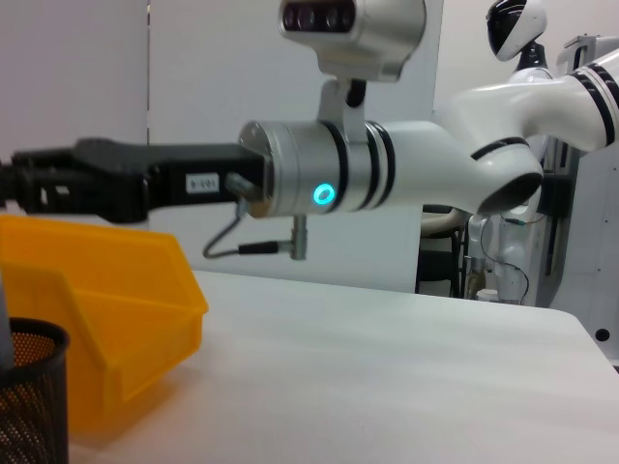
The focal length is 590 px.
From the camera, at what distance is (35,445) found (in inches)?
11.25

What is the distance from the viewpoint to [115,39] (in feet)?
2.388

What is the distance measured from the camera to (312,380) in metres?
0.512

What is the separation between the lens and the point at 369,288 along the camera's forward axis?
81.5 cm

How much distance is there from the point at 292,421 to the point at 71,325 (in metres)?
0.174

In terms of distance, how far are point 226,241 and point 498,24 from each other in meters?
1.402

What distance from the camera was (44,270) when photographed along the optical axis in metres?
0.376

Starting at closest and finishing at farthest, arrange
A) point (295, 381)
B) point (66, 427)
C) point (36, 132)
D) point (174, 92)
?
point (66, 427) → point (295, 381) → point (36, 132) → point (174, 92)

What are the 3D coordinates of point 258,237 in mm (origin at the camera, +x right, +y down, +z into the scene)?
(-62, 4, 830)

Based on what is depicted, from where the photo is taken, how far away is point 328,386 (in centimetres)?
50.3

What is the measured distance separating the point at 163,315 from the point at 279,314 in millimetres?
204

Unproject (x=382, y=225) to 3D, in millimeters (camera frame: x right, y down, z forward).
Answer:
(108, -12, 794)

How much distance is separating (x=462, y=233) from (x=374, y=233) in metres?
1.405

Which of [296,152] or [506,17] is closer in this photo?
[296,152]

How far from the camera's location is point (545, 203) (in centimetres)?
187.7

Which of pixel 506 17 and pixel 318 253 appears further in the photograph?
pixel 506 17

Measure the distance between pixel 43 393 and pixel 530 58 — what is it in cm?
192.4

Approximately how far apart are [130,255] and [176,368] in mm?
108

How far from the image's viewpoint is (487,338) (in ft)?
2.109

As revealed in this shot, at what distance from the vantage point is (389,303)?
75.1 centimetres

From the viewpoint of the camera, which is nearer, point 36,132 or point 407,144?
point 407,144

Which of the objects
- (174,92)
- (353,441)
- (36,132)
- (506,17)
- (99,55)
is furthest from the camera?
(506,17)

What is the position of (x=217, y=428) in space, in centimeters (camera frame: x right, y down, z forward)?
(-6.1, 14.0, 42.6)
